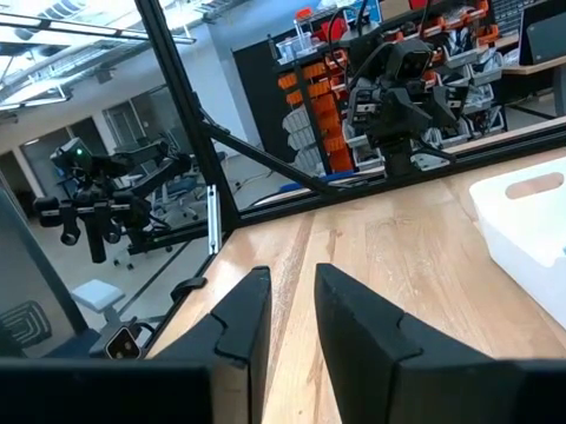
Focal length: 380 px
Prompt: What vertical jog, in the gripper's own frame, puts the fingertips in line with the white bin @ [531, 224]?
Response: down 0.101m

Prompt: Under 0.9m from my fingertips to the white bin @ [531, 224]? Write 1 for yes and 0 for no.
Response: 1

